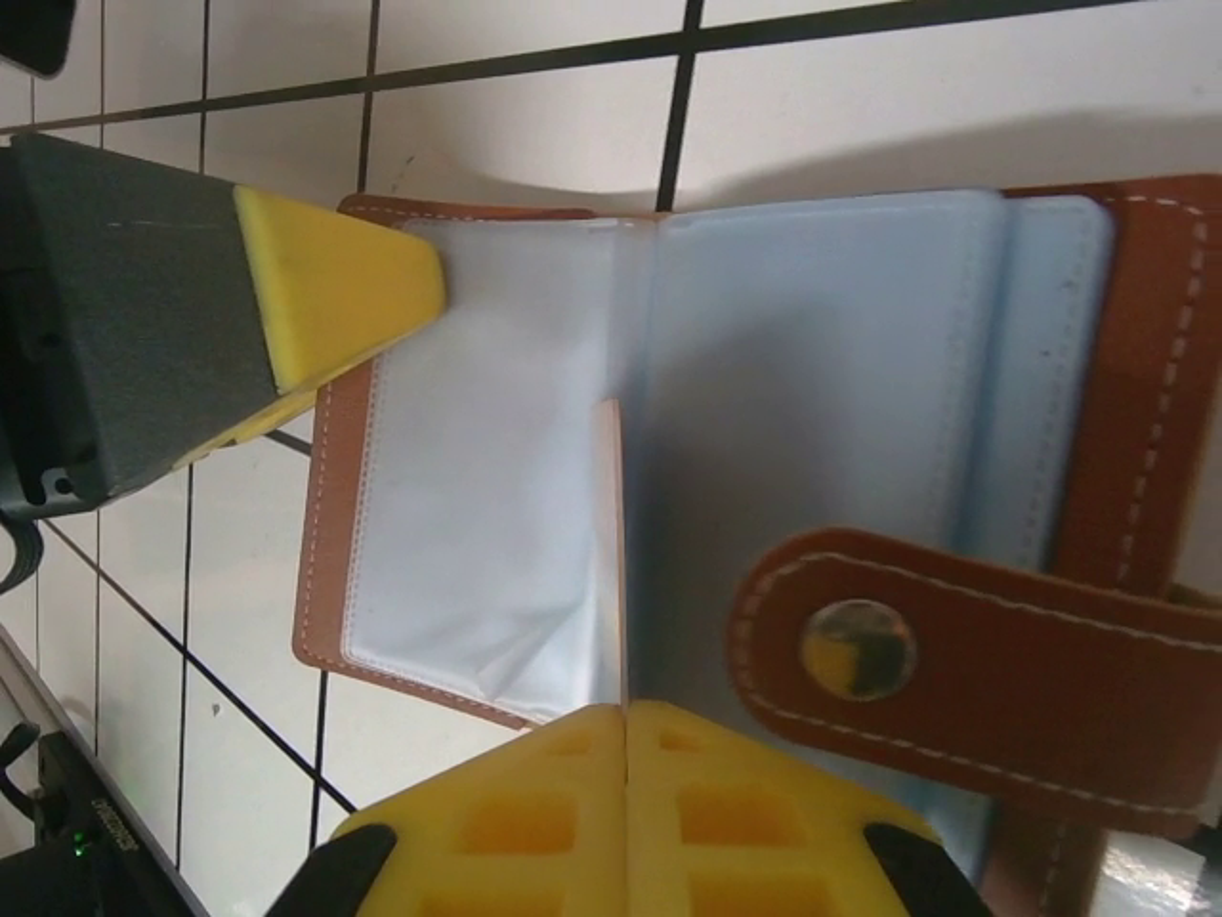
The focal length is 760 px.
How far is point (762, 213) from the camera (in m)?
0.11
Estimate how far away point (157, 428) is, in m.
0.13
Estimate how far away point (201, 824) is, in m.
0.29
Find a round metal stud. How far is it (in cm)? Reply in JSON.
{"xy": [860, 648], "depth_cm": 7.3}
